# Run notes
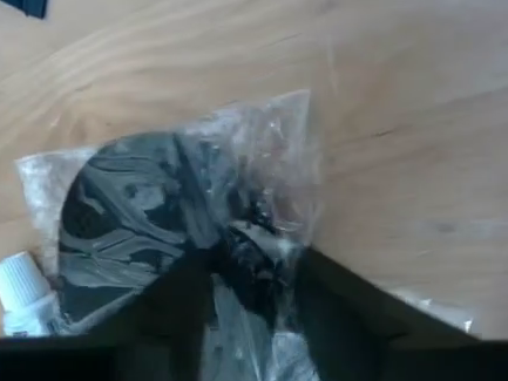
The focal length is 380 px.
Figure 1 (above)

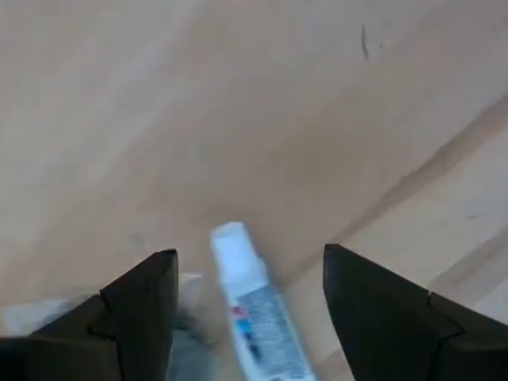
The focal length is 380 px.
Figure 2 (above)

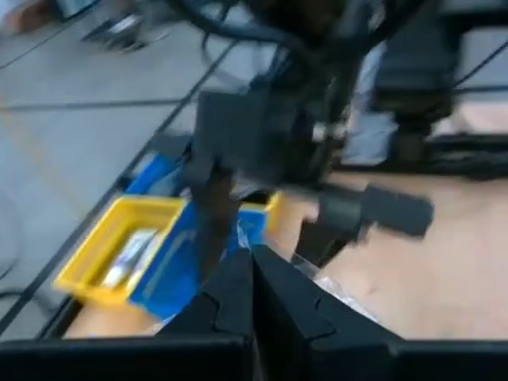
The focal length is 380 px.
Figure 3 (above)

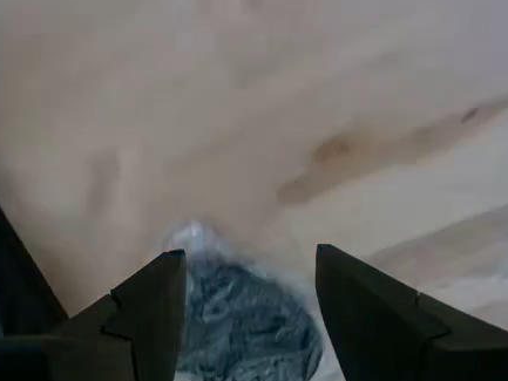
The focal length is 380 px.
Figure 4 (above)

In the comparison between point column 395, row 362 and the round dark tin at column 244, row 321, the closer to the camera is point column 395, row 362.
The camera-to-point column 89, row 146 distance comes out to 7 in.
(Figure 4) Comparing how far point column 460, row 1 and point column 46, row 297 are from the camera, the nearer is point column 460, row 1.
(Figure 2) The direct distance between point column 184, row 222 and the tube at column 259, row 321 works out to 2 in.
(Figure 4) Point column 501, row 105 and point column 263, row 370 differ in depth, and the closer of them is point column 501, row 105.
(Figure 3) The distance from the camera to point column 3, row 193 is 91 in.
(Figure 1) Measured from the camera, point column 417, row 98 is 4 in away.
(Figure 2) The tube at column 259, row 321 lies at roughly 7 in from the camera.
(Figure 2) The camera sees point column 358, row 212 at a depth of 7 in.
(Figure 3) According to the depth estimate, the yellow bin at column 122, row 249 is 20 in from the camera.
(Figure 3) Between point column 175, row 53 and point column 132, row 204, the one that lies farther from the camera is point column 175, row 53.
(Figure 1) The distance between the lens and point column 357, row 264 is 4 in.
